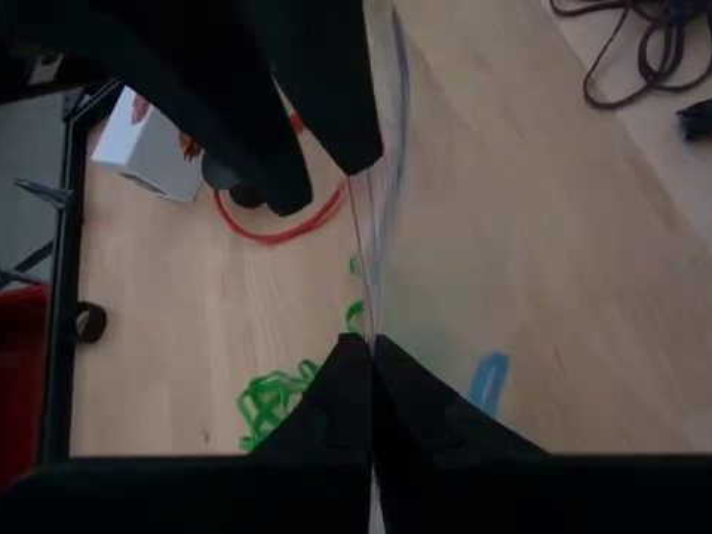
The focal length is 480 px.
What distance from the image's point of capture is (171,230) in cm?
42.3

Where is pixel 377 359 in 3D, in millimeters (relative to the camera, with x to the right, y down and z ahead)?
(4, 17, 91)

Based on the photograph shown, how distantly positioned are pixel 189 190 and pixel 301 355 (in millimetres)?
196

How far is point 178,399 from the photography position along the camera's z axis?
1.156 ft

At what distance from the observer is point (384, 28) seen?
1.218 feet

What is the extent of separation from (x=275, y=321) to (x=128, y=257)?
0.656 ft

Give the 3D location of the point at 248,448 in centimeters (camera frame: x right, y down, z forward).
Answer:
(-6.9, 11.6, 30.0)

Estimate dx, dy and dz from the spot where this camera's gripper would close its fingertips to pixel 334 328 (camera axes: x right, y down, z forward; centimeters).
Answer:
(-1.8, 1.9, 19.6)

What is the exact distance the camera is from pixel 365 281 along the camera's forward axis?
305mm

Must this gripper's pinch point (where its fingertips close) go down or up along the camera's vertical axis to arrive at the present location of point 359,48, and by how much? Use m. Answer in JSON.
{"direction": "up", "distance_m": 0.065}

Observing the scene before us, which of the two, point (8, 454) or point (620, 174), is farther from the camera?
point (8, 454)

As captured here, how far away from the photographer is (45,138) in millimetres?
2304

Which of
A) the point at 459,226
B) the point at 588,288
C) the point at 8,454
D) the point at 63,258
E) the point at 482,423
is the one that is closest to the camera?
the point at 482,423

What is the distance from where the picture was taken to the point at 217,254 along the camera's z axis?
382 mm

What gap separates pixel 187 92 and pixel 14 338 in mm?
1390

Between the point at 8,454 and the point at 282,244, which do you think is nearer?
the point at 282,244

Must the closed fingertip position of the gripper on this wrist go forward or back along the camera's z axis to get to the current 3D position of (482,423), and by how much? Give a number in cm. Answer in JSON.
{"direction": "back", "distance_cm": 4.3}

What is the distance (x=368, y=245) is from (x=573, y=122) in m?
0.137

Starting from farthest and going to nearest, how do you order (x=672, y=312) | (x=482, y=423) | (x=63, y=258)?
(x=63, y=258)
(x=672, y=312)
(x=482, y=423)

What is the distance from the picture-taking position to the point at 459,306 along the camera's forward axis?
0.889 ft

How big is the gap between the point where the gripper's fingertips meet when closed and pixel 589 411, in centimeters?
16.1

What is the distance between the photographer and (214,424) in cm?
32.8

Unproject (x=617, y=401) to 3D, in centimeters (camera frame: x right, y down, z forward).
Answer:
(11.7, 6.0, 22.1)

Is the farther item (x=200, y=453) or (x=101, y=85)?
(x=101, y=85)

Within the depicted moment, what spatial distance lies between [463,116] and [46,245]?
2.148 metres

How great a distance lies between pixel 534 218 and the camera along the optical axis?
267 millimetres

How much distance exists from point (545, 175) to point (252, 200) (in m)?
0.211
